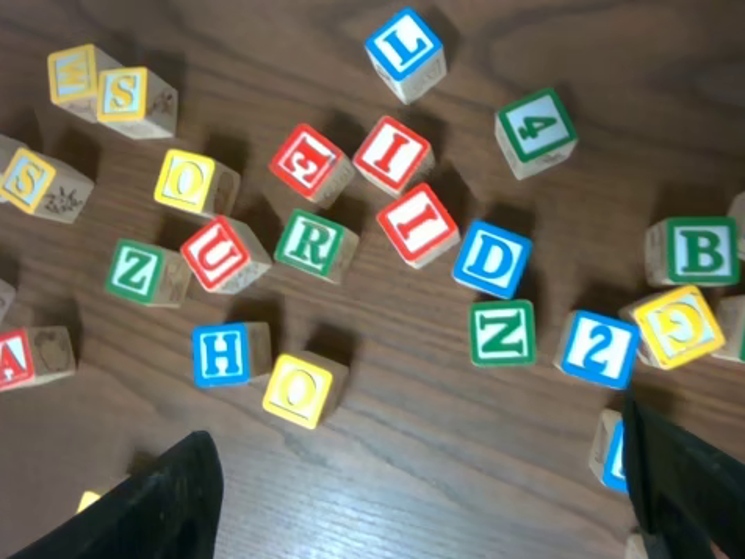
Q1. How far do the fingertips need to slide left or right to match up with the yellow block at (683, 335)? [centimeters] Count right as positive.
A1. 12.3

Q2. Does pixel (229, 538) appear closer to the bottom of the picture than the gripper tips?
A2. yes

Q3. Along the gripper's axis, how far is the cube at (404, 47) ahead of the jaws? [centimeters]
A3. 21.0

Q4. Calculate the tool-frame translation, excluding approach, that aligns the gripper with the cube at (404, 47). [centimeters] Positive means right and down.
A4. [-0.2, -7.2]

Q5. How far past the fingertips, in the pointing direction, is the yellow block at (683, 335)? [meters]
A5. 0.123

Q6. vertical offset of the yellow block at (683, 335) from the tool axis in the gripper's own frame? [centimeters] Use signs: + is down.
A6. 4.5

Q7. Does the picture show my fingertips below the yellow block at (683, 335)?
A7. yes

